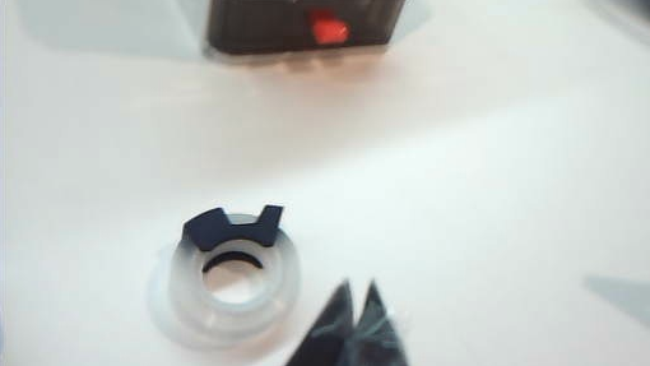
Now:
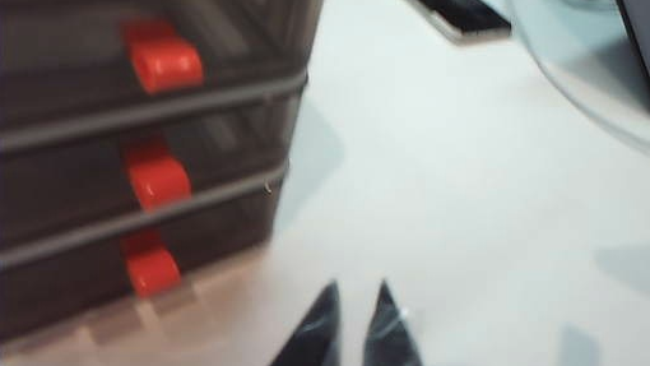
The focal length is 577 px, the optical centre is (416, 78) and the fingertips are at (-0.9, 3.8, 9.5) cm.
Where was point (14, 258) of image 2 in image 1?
out of view
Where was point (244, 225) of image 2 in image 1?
[374, 29]
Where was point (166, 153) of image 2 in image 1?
out of view
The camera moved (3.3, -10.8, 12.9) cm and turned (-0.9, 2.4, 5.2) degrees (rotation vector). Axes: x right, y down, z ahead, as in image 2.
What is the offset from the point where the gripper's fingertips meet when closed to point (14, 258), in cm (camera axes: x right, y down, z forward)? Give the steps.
Match in image 1: out of view, so can't triangulate
Depth by eye ≈ 20.5 cm
Right of the camera = (x - centre x) × depth / focal length = (14 - 416) × 20.5 / 577 = -14.3 cm
Down from the camera = (y - centre y) × depth / focal length = (258 - 78) × 20.5 / 577 = 6.4 cm
Offset = (right, down, depth) - fingertips = (-14.3, 6.4, 20.5) - (-0.9, 3.8, 9.5) = (-13.4, 2.6, 11.0) cm
Between the fingers? no
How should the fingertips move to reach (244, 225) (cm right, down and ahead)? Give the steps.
Match in image 1: (374, 29)
Lens distortion: small
With the camera's turn undone = (374, 29) rotated by (0.9, -2.4, -5.2) degrees = (345, 25)
Disparity in y = 25 - 225 = -200 px
Pixels from centre = 25 - 78 = -53 px
Depth = (focal length × move down - pixels from centre × move ahead) / disparity = (577 × (-10.8) - (-53) × 12.9) / (-200) = (-6231.6 - (-683.7)) / (-200) = -5547.9 / (-200) = 27.7 cm
Right of the camera = (x - centre x) × depth / focal length = (244 - 416) × 27.7 / 577 = -8.3 cm
Down from the camera = (y - centre y) × depth / focal length = (225 - 78) × 27.7 / 577 = 7.1 cm
Offset = (right, down, depth) - fingertips = (-8.3, 7.1, 27.7) - (-0.9, 3.8, 9.5) = (-7.4, 3.3, 18.2) cm
Between the fingers? no
